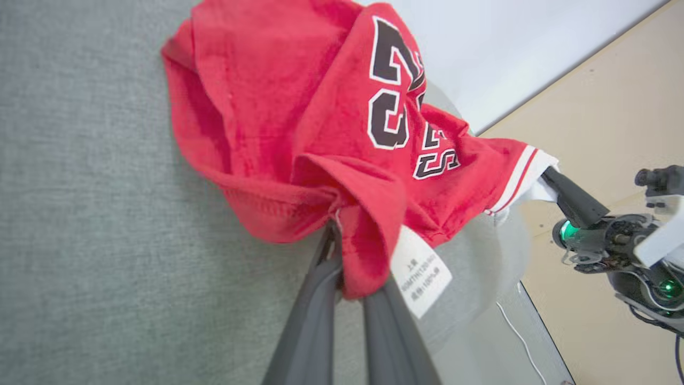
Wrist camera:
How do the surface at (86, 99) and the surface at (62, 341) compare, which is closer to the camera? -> The surface at (62, 341).
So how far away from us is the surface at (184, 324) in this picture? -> 11.1 centimetres.
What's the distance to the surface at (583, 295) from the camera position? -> 119.0 centimetres.
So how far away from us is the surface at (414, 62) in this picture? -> 20.2 centimetres.
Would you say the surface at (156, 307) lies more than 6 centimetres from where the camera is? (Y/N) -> Y.
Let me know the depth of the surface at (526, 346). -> 101.4 centimetres.
